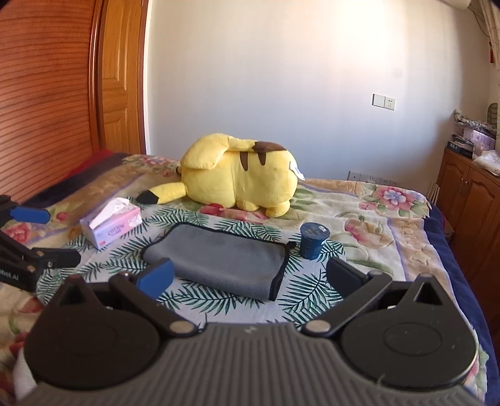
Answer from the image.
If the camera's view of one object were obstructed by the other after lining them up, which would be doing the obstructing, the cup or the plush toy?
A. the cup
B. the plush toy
A
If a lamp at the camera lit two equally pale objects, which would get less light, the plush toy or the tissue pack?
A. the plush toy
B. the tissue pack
A
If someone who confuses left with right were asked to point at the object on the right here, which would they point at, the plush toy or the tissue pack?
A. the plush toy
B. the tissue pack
B
